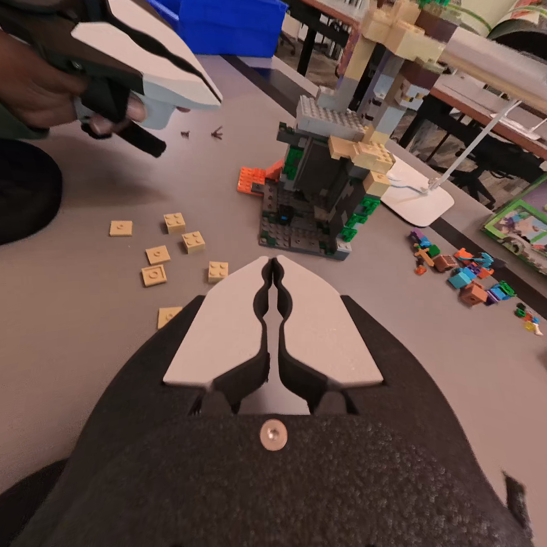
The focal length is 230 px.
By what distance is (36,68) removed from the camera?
15.9 cm

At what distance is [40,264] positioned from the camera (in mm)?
173

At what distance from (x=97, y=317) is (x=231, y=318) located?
0.13 meters

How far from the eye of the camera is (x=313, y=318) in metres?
0.08

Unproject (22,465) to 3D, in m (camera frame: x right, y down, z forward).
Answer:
(-0.126, 0.097, 0.115)

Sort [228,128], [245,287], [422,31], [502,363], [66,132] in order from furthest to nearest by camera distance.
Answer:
[228,128]
[66,132]
[502,363]
[422,31]
[245,287]

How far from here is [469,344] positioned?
9.12 inches

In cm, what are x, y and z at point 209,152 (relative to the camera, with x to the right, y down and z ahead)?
(-8.7, -16.4, 31.1)

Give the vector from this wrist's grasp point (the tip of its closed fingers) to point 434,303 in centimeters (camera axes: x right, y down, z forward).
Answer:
(17.7, 4.1, 10.8)

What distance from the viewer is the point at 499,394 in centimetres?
20.6

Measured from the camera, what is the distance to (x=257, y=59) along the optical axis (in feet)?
1.97

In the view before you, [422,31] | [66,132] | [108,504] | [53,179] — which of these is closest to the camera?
[108,504]

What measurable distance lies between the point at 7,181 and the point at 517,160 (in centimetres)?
212.7

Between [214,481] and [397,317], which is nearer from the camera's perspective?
[214,481]

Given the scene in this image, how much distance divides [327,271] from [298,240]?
0.147 feet

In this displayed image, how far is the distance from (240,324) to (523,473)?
10.11 inches

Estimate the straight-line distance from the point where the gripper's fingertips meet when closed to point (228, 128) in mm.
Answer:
315

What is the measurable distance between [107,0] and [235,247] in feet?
0.63

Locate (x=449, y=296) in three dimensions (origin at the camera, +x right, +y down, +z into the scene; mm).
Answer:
(203, 26, 264)

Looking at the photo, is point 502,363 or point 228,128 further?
point 228,128

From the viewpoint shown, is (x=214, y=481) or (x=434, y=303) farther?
(x=434, y=303)

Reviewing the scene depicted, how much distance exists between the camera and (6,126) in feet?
0.62

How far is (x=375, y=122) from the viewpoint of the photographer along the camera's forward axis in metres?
0.21

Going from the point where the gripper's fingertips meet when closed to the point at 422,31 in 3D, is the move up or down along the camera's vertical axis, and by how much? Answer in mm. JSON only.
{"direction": "up", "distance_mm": 158}

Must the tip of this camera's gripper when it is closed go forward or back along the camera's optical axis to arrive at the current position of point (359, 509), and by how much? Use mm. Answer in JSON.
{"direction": "back", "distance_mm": 104}

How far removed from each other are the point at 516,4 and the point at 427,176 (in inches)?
9.63

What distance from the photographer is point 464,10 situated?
246mm
